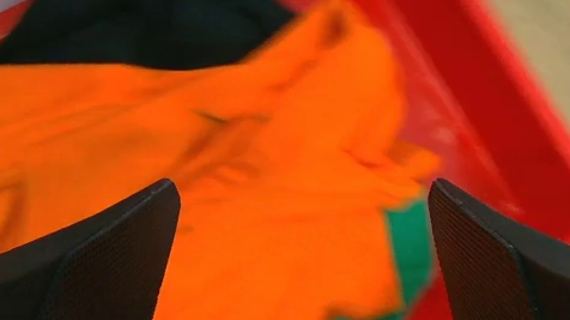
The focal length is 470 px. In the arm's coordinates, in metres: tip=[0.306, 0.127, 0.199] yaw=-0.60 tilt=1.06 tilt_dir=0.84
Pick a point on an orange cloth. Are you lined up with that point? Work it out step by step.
Orange cloth: pixel (282, 154)
Where the gripper would land, going straight down: (268, 199)
Gap right in the picture ~ 0.006 m
Gap up in the picture ~ 0.022 m
Picture right, in the arm's axes = (cos(yaw), sin(yaw)) = (cos(-0.60), sin(-0.60)) = (0.825, -0.565)
Picture up, in the arm's axes = (-sin(yaw), cos(yaw)) = (0.565, 0.825)
Move = gap right * picture right + gap up * picture up = 0.006 * (0.825, -0.565) + 0.022 * (0.565, 0.825) = (0.017, 0.015) m
Target = tip + move = (0.306, 0.127) + (0.017, 0.015) = (0.323, 0.142) m
Length of the move = sqrt(0.017**2 + 0.015**2) = 0.023 m
Lined up (within 0.02 m)? 0.023 >= 0.02, so no
